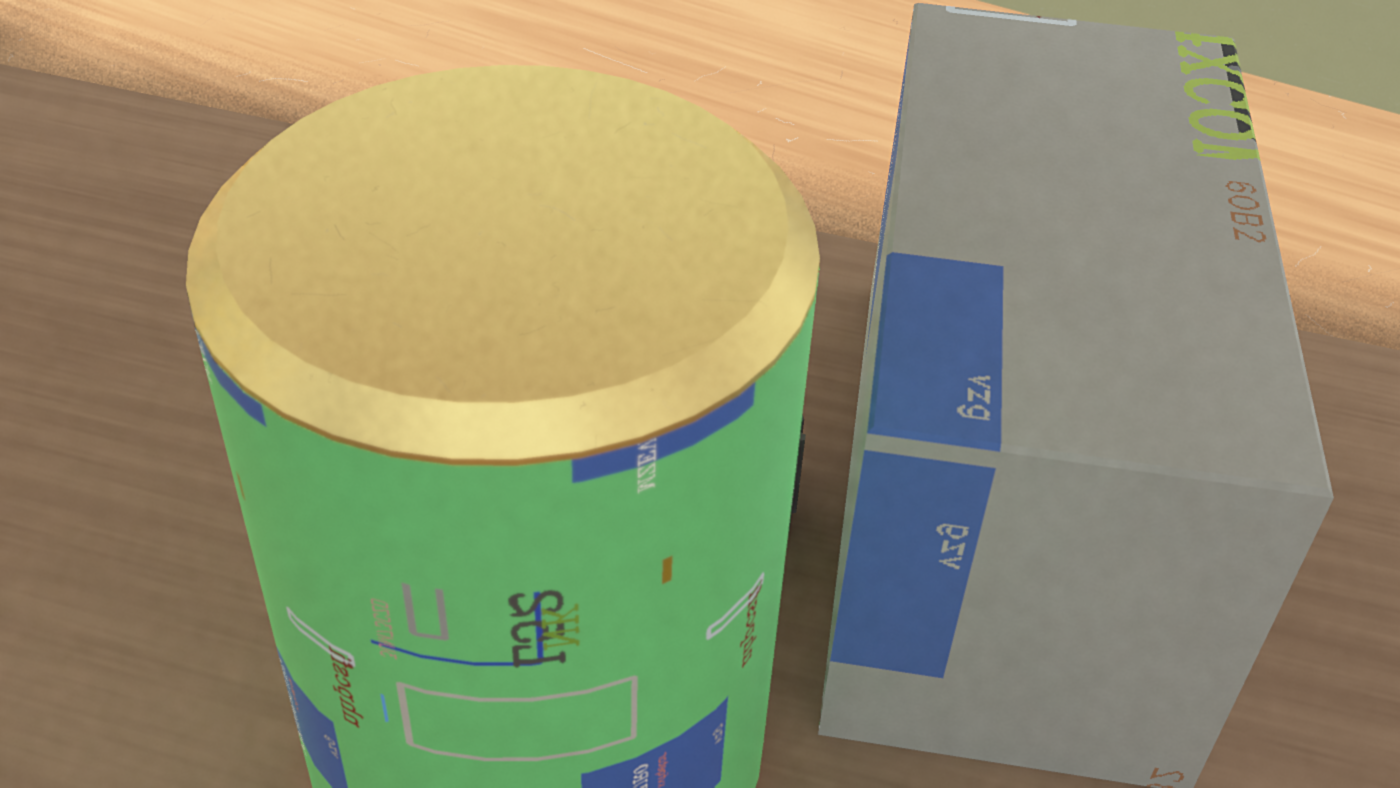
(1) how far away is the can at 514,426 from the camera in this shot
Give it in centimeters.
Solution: 14.8 cm.
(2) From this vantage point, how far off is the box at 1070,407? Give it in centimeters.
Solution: 20.5 cm.
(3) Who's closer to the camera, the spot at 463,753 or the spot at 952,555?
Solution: The spot at 463,753.
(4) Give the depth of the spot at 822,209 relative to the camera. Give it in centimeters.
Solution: 38.0 cm.
